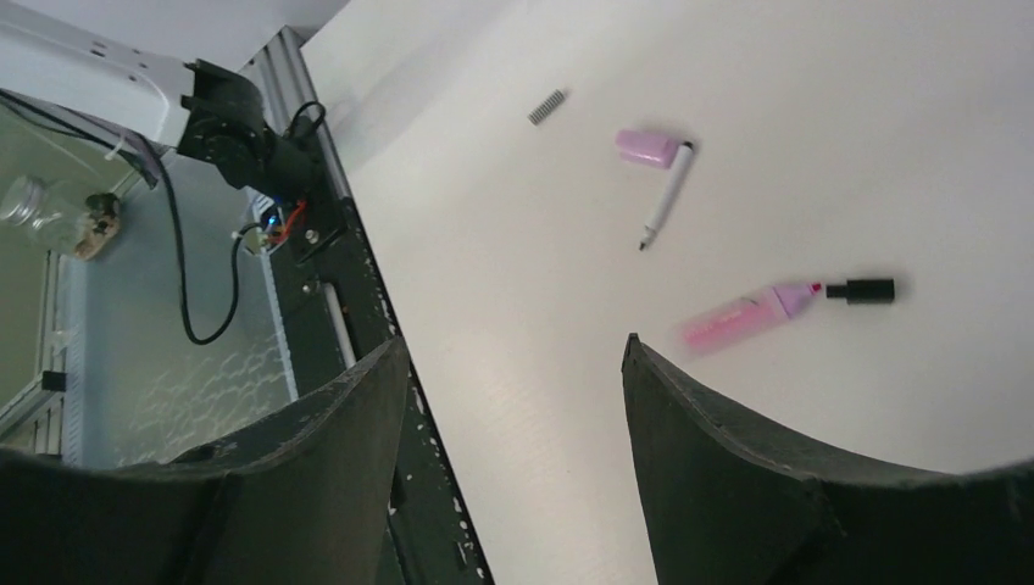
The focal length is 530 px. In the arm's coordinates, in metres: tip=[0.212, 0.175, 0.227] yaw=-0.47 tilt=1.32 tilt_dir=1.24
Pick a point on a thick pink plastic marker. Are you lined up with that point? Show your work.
Thick pink plastic marker: pixel (759, 311)
Going straight down, the gripper lands at: (675, 437)
Error right in the image ≈ 0.061 m
Error up in the image ≈ 0.070 m
Image right, in the arm's axes = (cos(yaw), sin(yaw)) = (cos(-0.47), sin(-0.47)) = (0.892, -0.453)
Image up, in the arm's axes = (-sin(yaw), cos(yaw)) = (0.453, 0.892)
Move = error right × image right + error up × image up = 0.061 × (0.892, -0.453) + 0.070 × (0.453, 0.892) = (0.086, 0.035) m
New position = tip + move = (0.212, 0.175) + (0.086, 0.035) = (0.298, 0.210) m
Length of the move = √(0.086² + 0.035²) = 0.093 m
Lined up (within 0.02 m)? 0.093 ≥ 0.02, so no
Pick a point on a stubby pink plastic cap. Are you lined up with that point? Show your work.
Stubby pink plastic cap: pixel (648, 149)
Going straight down, the gripper lands at: (675, 437)
Error right in the image ≈ 0.007 m (as if seen from straight overhead; perspective puts the point's pixel left of the landing spot)
Error up in the image ≈ 0.205 m
Image right, in the arm's axes = (cos(yaw), sin(yaw)) = (cos(-0.47), sin(-0.47)) = (0.892, -0.453)
Image up, in the arm's axes = (-sin(yaw), cos(yaw)) = (0.453, 0.892)
Move = error right × image right + error up × image up = 0.007 × (0.892, -0.453) + 0.205 × (0.453, 0.892) = (0.099, 0.180) m
New position = tip + move = (0.212, 0.175) + (0.099, 0.180) = (0.311, 0.355) m
Length of the move = √(0.099² + 0.180²) = 0.205 m
Lined up (within 0.02 m)? 0.205 ≥ 0.02, so no
